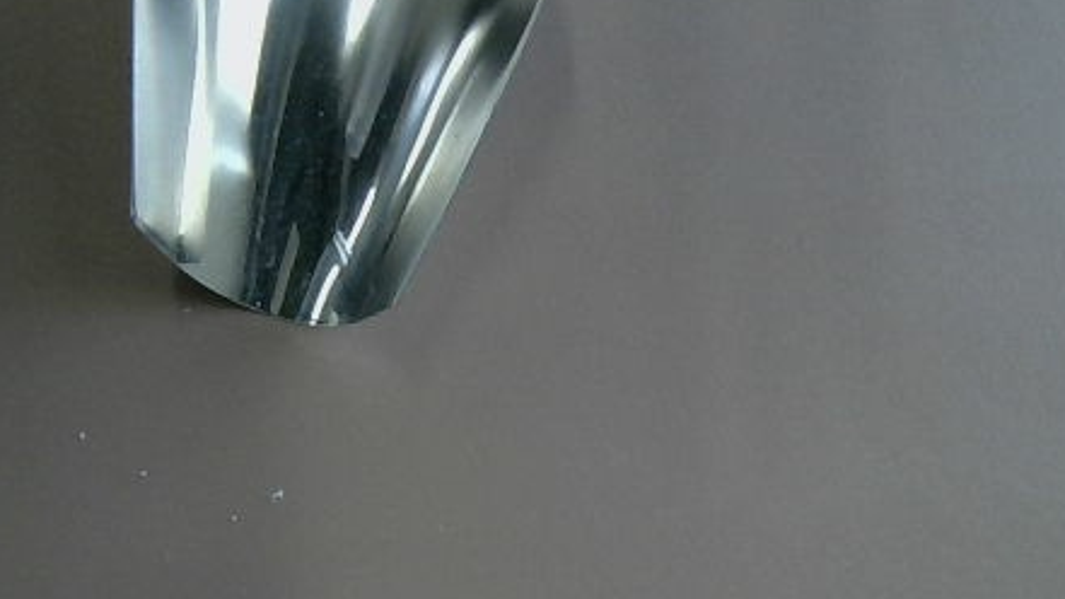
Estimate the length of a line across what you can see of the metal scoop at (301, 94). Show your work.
True size ~ 8.8 cm
Edge pixels: (137, 93), (499, 97)
Apparent size = sqrt((499 - 137)**2 + (97 - 93)**2) = 362 px
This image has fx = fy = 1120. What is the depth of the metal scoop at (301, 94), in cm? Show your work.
Depth = focal length * true size / apparent size = 1120 * 8.8 / 362 = 27.2 cm
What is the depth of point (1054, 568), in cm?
30.8
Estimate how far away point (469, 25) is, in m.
0.279
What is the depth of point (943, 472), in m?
0.305
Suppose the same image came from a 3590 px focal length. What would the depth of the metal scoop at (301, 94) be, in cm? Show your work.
Depth = focal length * true size / apparent size = 3590 * 8.8 / 362 = 87.3 cm
